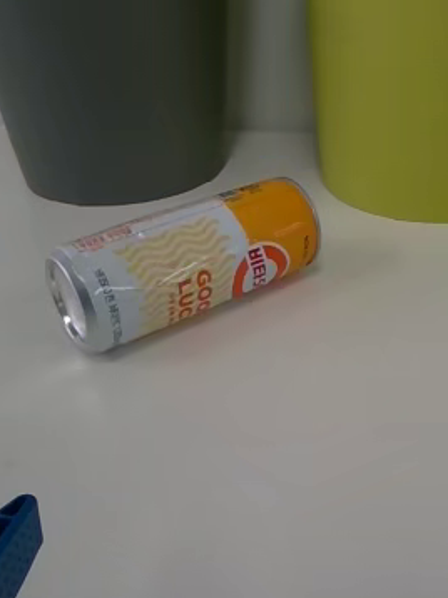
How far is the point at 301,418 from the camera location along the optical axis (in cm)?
27.1

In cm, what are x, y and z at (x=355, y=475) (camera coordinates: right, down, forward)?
(4.9, 6.6, 24.2)

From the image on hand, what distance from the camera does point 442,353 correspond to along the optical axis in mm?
300

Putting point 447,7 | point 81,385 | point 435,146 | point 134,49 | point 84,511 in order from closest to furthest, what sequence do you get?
point 84,511 < point 81,385 < point 447,7 < point 435,146 < point 134,49

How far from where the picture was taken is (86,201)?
1.548 ft

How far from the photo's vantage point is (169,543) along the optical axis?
0.22m

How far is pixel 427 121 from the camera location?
380mm

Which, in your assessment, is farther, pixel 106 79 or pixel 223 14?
pixel 223 14

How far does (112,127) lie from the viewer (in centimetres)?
44.1

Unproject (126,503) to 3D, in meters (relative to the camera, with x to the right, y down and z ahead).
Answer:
(-0.035, 0.075, 0.241)

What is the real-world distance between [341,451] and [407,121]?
0.727ft

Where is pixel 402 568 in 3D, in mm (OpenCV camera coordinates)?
(58, 88, 206)

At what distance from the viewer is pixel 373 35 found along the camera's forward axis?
368 millimetres

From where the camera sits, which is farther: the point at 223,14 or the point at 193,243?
the point at 223,14

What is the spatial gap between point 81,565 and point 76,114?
0.998 feet

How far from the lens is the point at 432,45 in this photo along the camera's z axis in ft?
1.17

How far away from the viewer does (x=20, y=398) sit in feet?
0.97

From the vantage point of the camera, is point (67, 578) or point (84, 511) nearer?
point (67, 578)

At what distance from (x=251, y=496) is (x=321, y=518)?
2.7 cm

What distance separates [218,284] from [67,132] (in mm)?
189

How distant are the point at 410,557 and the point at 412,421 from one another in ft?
0.22

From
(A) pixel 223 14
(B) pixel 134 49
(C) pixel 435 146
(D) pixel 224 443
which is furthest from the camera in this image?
(A) pixel 223 14

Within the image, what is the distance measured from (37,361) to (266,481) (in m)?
0.13
